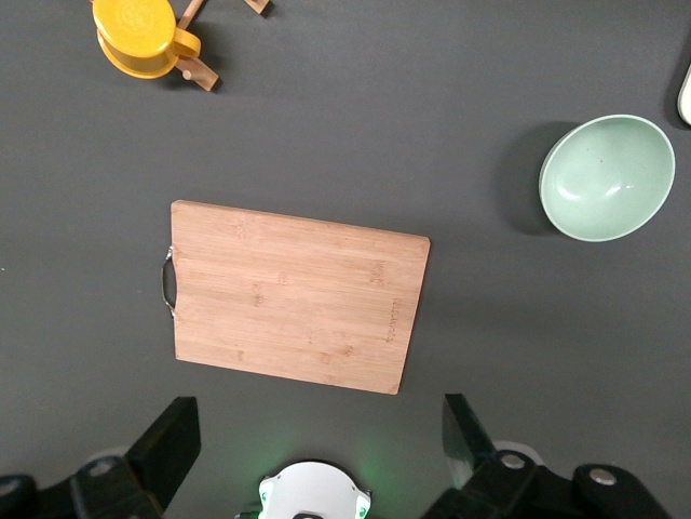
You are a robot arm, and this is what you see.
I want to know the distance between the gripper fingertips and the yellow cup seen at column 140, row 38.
38.6cm
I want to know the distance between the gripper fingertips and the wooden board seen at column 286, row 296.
40.4cm
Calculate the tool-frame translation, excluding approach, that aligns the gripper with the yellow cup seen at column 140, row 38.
17.9cm left, 24.8cm up
